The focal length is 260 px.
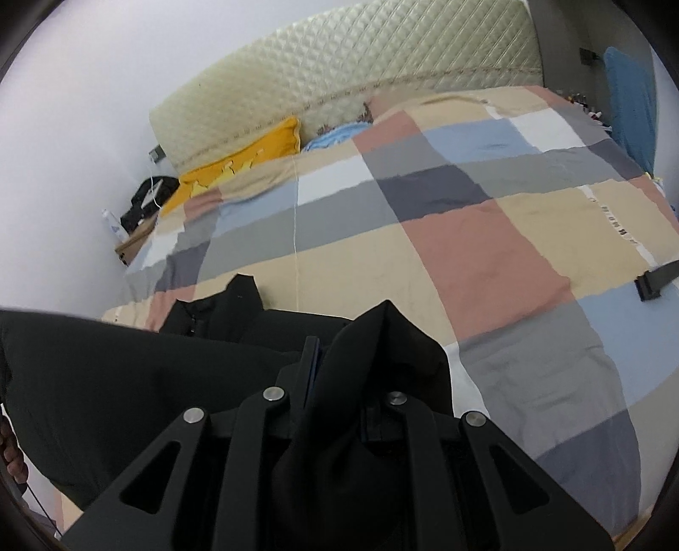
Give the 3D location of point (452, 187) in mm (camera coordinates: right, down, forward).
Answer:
(221, -176, 444)

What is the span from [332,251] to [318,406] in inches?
14.80

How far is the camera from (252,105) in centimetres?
83.6

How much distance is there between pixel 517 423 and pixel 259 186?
78.4 cm

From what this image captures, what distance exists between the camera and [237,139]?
93.7 cm

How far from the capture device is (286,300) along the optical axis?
40.0cm

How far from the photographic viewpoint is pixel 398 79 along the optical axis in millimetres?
726

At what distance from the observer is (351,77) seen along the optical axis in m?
0.74

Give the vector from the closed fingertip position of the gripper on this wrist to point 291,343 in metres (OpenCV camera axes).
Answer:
(-0.053, 0.037, 0.162)

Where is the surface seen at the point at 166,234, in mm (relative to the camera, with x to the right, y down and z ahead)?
(-607, -163, 783)

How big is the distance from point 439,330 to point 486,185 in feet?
1.07

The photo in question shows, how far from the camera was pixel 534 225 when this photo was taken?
1.071 ft

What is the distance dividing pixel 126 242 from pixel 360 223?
127.9 cm

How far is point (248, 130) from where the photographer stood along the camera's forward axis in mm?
914

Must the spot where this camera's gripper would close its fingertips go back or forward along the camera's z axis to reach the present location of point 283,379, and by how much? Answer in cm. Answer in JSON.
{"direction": "back", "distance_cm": 4.0}

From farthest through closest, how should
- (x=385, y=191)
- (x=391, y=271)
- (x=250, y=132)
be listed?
(x=250, y=132)
(x=385, y=191)
(x=391, y=271)

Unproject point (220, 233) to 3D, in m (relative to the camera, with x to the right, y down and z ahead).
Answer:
(-0.306, -0.121, 0.637)

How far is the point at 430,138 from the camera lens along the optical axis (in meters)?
0.56

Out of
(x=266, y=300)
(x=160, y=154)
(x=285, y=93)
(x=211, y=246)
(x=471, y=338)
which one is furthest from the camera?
(x=160, y=154)

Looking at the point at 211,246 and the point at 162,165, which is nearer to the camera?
the point at 211,246

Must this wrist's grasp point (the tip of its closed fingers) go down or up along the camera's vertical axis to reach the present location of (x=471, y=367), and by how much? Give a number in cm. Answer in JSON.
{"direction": "down", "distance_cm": 5.4}

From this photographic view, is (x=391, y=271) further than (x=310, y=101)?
No

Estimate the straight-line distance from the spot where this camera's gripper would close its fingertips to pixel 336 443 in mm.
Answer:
64

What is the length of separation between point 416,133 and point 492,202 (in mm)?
321

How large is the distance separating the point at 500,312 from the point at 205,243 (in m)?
0.68

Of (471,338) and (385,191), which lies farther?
(385,191)

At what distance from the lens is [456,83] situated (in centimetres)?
68.9
